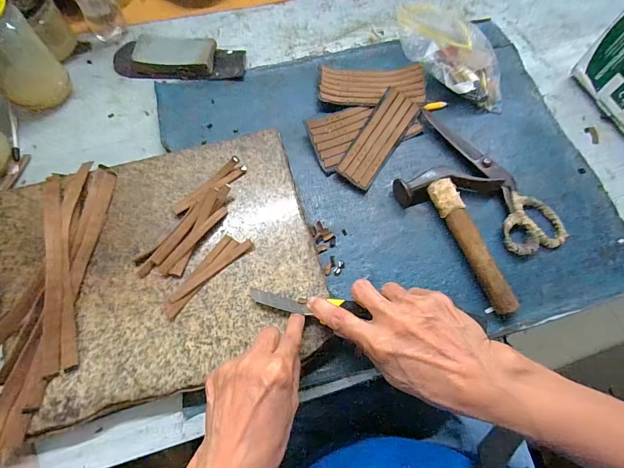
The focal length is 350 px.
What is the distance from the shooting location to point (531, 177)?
417mm

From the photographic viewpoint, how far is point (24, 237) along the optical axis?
36.5cm

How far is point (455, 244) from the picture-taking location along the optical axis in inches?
15.36

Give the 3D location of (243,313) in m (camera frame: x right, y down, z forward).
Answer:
(-0.067, 0.077, 0.340)

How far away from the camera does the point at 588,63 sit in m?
0.432

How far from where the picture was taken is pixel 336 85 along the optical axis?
0.453 metres

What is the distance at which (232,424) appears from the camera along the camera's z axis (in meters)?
0.245

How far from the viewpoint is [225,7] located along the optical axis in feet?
1.735

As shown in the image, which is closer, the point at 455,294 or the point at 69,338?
the point at 69,338

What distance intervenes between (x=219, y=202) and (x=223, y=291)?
93 millimetres

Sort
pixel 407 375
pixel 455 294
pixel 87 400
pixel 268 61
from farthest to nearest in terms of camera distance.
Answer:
1. pixel 268 61
2. pixel 455 294
3. pixel 87 400
4. pixel 407 375

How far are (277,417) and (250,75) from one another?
0.418 metres

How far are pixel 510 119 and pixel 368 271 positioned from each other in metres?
0.276

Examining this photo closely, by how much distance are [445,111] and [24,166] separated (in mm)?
526

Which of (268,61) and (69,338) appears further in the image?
(268,61)

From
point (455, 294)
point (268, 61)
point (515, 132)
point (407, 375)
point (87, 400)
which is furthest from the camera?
point (268, 61)

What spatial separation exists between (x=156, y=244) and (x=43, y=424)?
0.180 m

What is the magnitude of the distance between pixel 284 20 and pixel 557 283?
0.493 metres

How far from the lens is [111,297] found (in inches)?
13.52

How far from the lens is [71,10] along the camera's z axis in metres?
0.489

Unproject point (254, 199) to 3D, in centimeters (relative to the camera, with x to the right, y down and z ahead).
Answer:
(-6.3, -3.8, 38.3)

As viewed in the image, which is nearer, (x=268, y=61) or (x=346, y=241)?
(x=346, y=241)

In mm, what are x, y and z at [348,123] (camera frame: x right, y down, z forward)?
(45, -139, 437)
